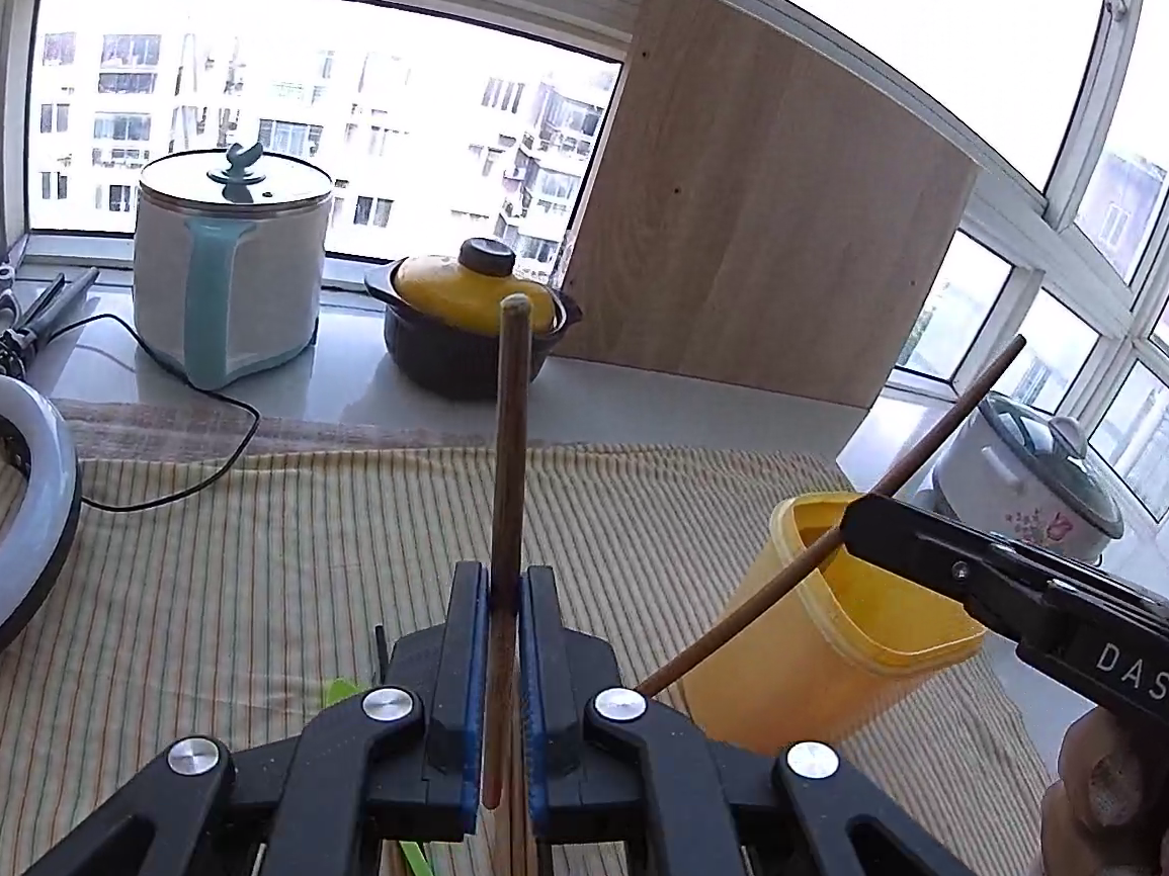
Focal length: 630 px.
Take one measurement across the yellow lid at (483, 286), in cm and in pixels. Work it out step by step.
Real span ≈ 13.6 cm
Endpoints: (394, 286), (545, 286)
Apparent span = 545 - 394 = 151 px
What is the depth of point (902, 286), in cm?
71.7
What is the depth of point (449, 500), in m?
0.44
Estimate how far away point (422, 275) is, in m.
0.52
